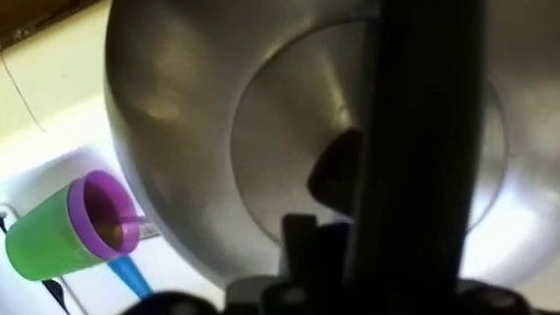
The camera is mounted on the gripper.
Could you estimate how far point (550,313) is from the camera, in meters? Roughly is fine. about 0.13 m
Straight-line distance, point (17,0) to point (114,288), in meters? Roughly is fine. about 0.82 m
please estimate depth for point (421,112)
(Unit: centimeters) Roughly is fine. about 12 cm
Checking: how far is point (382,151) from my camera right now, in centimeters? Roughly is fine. about 12 cm
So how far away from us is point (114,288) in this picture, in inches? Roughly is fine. about 27 in
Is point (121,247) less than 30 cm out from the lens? no
